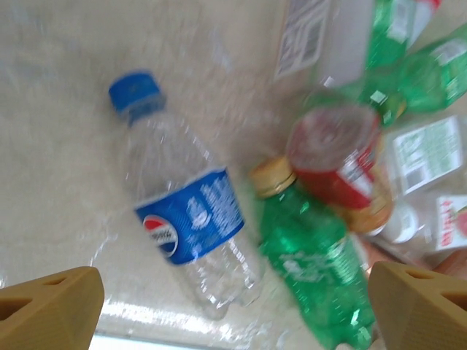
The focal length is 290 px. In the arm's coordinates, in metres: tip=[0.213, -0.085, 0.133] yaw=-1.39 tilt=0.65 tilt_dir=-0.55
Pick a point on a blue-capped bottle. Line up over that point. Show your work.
Blue-capped bottle: pixel (187, 209)
Going straight down, the gripper lands at: (171, 234)
Gap right in the image ≈ 0.008 m
Gap up in the image ≈ 0.014 m
Image right, in the arm's axes = (cos(yaw), sin(yaw)) = (cos(-1.39), sin(-1.39)) = (0.180, -0.984)
Image up, in the arm's axes = (-sin(yaw), cos(yaw)) = (0.984, 0.180)
Move = gap right × image right + gap up × image up = 0.008 × (0.180, -0.984) + 0.014 × (0.984, 0.180) = (0.015, -0.005) m
Target = tip + move = (0.213, -0.085) + (0.015, -0.005) = (0.228, -0.090) m
Length of the move = √(0.015² + (-0.005)²) = 0.016 m
Already lined up (within 0.02 m)? 0.016 < 0.02, so yes
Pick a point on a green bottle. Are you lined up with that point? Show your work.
Green bottle: pixel (307, 247)
Going straight down, the gripper lands at: (171, 234)
Gap right in the image ≈ 0.092 m
Gap up in the image ≈ -0.015 m
Image right, in the arm's axes = (cos(yaw), sin(yaw)) = (cos(-1.39), sin(-1.39)) = (0.180, -0.984)
Image up, in the arm's axes = (-sin(yaw), cos(yaw)) = (0.984, 0.180)
Move = gap right × image right + gap up × image up = 0.092 × (0.180, -0.984) + (-0.015) × (0.984, 0.180) = (0.002, -0.093) m
Target = tip + move = (0.213, -0.085) + (0.002, -0.093) = (0.215, -0.178) m
Length of the move = √(0.002² + (-0.093)²) = 0.093 m
Lined up (within 0.02 m)? 0.093 ≥ 0.02, so no
